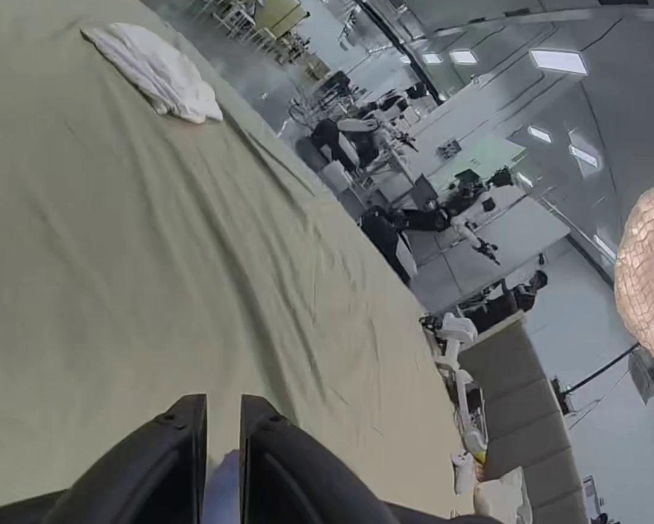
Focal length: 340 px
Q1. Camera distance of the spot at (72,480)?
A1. 13.9cm

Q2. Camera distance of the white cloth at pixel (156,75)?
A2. 46.8cm

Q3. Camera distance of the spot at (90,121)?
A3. 31.0cm

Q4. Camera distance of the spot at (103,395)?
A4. 18.9cm

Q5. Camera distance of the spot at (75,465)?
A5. 14.6cm

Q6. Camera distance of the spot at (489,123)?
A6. 579.8cm

